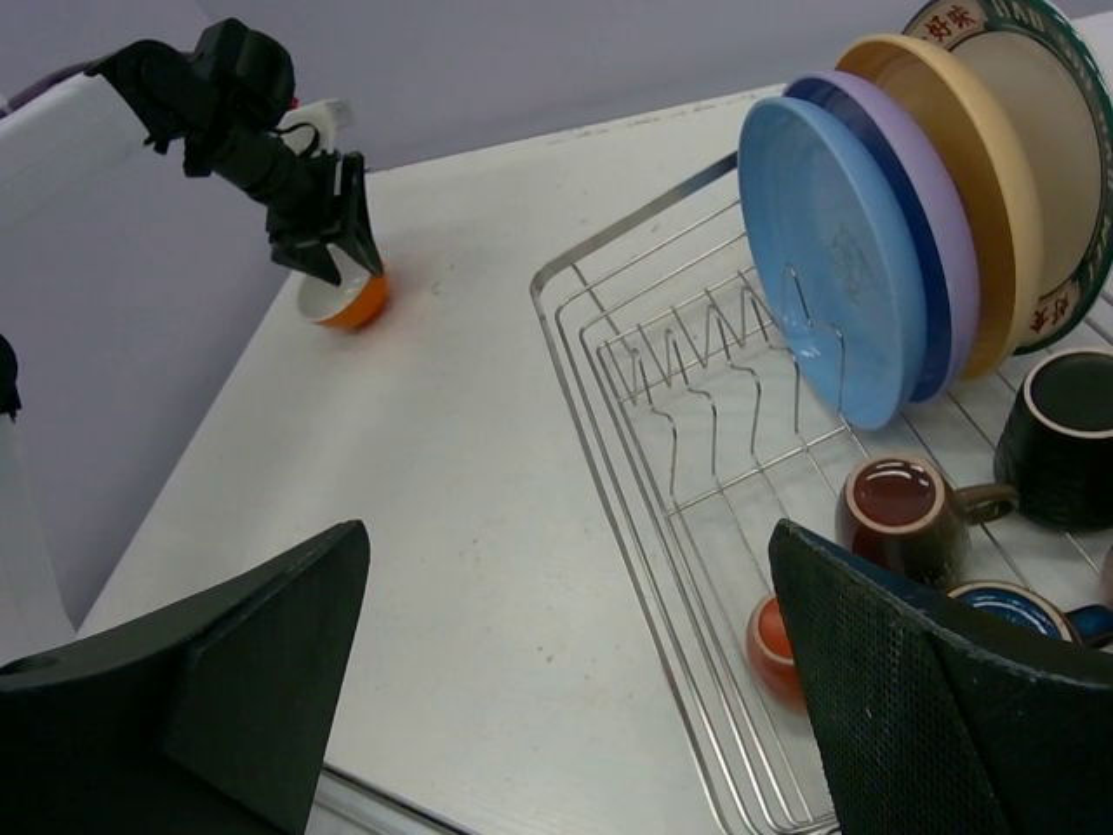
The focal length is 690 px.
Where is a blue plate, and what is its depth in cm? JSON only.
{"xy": [821, 209], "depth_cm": 41.6}
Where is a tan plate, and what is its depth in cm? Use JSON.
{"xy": [976, 140], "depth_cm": 29.6}
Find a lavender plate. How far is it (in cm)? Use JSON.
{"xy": [894, 140], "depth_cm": 30.2}
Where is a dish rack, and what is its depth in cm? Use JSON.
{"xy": [708, 442], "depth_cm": 50.0}
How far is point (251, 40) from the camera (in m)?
0.566
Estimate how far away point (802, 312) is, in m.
0.466
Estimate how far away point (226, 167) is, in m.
0.581
